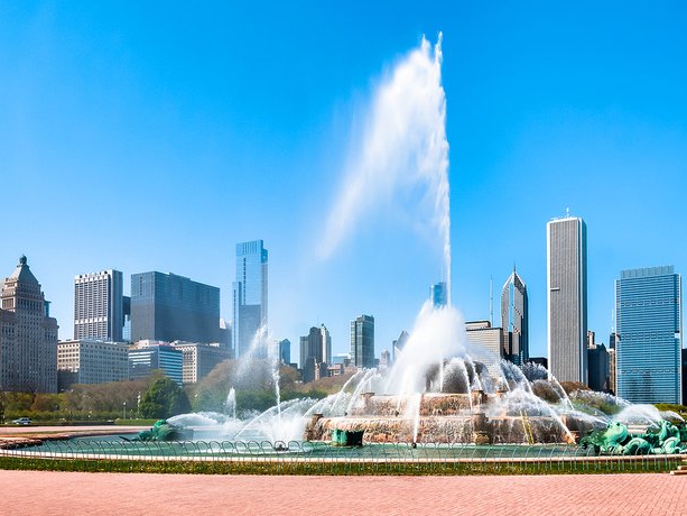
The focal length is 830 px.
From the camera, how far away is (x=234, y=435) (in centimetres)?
4980

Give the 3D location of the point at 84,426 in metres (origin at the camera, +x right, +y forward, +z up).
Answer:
(-24.60, 78.54, -16.05)

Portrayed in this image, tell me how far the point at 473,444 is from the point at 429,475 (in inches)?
531

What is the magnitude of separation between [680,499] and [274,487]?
33.6ft

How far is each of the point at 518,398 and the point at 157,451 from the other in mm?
19215

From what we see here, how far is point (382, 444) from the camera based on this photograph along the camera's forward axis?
3926 cm

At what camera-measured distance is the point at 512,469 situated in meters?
26.2

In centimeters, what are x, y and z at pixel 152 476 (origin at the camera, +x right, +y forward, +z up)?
(-587, 2549, -673)

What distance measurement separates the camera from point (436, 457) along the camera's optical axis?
30.3m

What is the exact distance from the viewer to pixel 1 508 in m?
18.7

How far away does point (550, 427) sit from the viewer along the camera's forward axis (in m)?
39.3

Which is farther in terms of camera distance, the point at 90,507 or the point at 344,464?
the point at 344,464

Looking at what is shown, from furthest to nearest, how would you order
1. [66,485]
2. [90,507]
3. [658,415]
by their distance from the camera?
[658,415]
[66,485]
[90,507]

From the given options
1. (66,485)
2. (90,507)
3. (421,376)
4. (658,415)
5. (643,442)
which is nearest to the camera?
(90,507)

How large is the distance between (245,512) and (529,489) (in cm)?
781

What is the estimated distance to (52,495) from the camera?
21045 mm

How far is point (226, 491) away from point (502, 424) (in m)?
20.6

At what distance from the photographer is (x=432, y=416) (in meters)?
40.9

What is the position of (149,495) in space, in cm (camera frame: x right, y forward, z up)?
(-486, 2072, -595)

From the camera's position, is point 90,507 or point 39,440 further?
point 39,440

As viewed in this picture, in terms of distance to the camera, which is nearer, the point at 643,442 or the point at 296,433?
the point at 643,442

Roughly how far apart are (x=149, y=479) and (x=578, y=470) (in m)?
13.3

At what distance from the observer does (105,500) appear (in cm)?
1974
